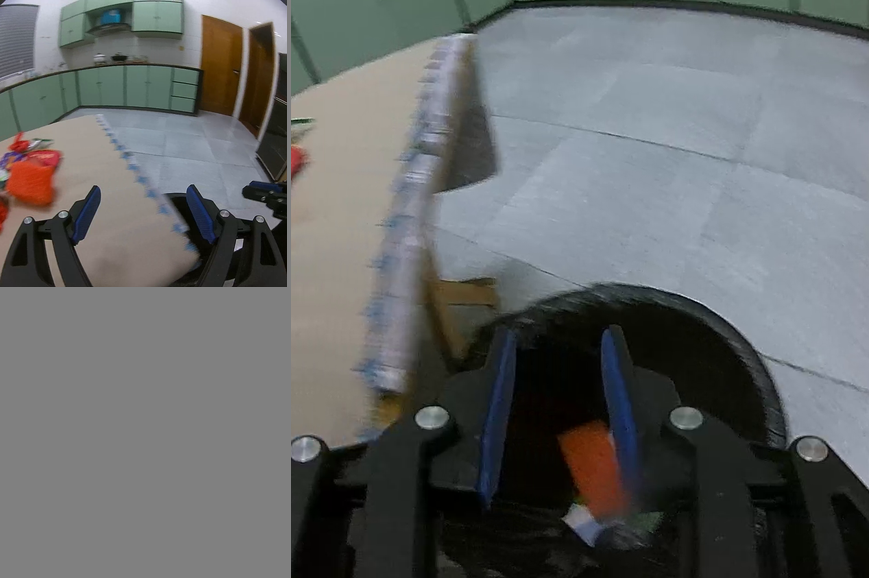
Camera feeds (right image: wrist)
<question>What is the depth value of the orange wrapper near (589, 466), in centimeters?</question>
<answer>51.0 cm.</answer>
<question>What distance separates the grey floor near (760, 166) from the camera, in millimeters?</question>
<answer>933 mm.</answer>
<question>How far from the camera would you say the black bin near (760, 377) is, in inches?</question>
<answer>14.0 in.</answer>
